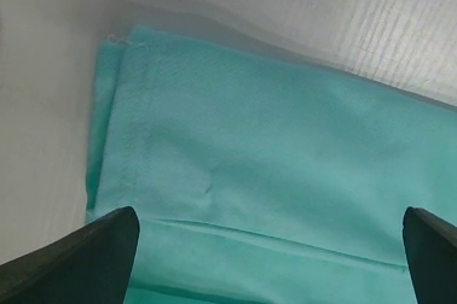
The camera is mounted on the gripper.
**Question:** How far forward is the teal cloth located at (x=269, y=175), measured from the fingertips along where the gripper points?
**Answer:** 5.1 cm

